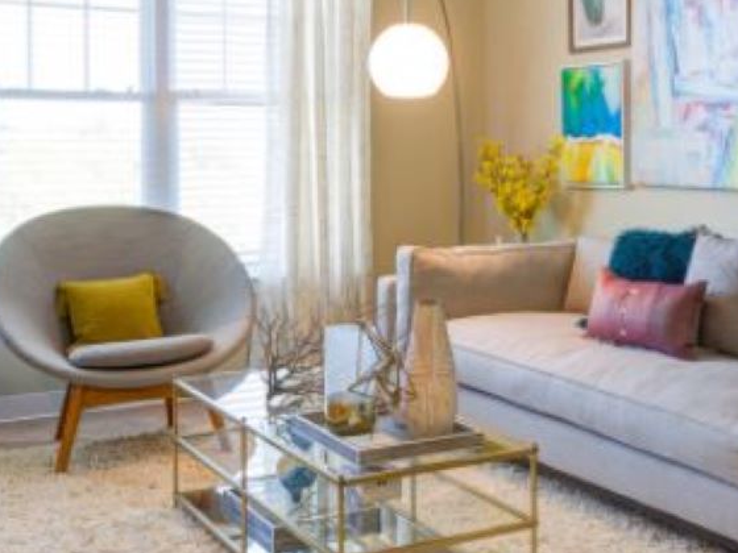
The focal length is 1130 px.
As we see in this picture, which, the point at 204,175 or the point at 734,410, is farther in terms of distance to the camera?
the point at 204,175

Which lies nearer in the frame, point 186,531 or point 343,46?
point 186,531

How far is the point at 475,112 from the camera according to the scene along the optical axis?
18.7ft

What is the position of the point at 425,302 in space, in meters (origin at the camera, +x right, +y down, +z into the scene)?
(0.14, 0.06, 2.75)

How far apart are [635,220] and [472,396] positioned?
1.34 metres

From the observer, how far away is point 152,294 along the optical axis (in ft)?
14.6

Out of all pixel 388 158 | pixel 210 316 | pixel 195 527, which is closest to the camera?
pixel 195 527

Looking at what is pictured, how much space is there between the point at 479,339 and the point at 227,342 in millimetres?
928

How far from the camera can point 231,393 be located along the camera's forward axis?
3.42 meters

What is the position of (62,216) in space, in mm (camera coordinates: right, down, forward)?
(-1198, -239, 4515)

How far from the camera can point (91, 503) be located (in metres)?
3.63

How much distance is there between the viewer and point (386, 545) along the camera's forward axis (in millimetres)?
2661

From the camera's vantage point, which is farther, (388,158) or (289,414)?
(388,158)

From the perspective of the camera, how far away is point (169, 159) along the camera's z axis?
503 centimetres

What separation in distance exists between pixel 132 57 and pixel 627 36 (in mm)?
2151

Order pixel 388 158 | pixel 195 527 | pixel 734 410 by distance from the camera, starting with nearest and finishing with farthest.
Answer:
pixel 734 410, pixel 195 527, pixel 388 158

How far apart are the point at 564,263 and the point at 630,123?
2.31 ft

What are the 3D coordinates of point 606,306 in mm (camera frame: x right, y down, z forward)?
(792, 99, 3718)

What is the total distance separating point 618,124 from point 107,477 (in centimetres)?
250

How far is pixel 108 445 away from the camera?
4.33 meters

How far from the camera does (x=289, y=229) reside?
16.8ft

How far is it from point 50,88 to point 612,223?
2.46 metres

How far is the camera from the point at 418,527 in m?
2.77
